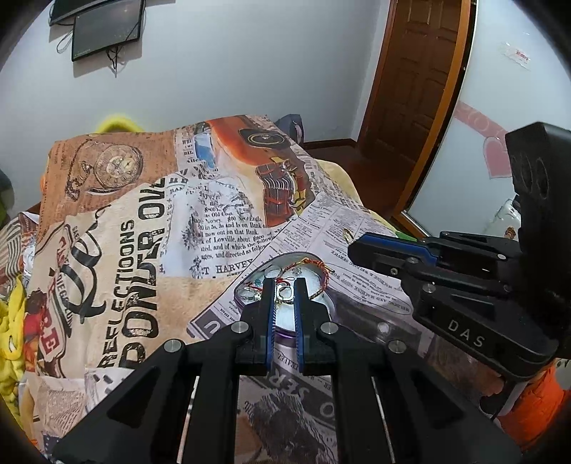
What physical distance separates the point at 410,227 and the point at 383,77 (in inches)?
54.87

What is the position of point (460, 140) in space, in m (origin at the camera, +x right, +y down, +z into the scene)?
(0.872, -0.449, 0.775)

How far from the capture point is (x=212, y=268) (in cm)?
25.2

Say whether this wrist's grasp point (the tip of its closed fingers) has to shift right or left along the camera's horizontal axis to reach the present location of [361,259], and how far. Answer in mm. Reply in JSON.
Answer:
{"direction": "right", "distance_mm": 50}

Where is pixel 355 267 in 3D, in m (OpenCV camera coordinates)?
(0.090, 0.048, 0.272)

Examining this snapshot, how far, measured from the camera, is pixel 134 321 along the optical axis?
0.153 m

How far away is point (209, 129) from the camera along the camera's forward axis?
614 mm

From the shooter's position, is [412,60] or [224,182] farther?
[412,60]

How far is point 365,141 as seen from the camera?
6.393 ft

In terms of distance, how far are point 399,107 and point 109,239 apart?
80.78 inches

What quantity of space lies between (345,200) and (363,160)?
1755 millimetres

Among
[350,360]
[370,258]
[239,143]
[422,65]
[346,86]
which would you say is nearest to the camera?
[350,360]

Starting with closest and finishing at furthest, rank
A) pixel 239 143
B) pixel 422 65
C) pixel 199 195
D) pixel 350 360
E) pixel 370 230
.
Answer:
pixel 350 360 → pixel 199 195 → pixel 370 230 → pixel 239 143 → pixel 422 65

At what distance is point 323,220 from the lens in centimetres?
33.1

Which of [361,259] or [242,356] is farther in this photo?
[361,259]

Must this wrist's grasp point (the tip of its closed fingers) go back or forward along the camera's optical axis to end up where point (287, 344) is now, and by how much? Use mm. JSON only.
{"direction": "forward", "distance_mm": 59}

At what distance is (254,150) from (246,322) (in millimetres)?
554

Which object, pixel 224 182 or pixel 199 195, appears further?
pixel 224 182

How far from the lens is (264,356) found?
0.223 feet

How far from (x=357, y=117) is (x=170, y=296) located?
7.376ft

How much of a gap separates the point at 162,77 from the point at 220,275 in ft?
4.048

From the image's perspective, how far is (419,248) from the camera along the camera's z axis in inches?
4.82

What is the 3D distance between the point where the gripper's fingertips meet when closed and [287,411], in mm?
121

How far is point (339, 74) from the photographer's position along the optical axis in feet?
4.769

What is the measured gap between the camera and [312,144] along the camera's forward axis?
1.879 metres

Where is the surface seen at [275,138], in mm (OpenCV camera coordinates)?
(-34, -277, 623)

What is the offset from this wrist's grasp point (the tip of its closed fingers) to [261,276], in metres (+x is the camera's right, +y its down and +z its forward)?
(-0.026, 0.014, 0.094)
